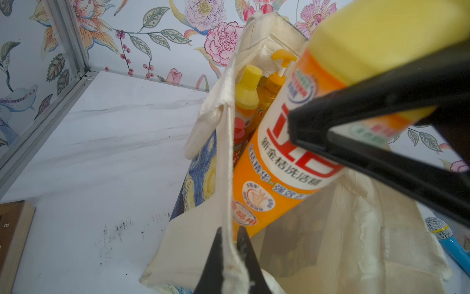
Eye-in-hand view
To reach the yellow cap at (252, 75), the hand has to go right.
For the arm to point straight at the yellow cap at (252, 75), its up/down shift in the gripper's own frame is 2.4in up.
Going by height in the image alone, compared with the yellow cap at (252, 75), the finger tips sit lower.
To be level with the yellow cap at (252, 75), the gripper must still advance 7.9in.
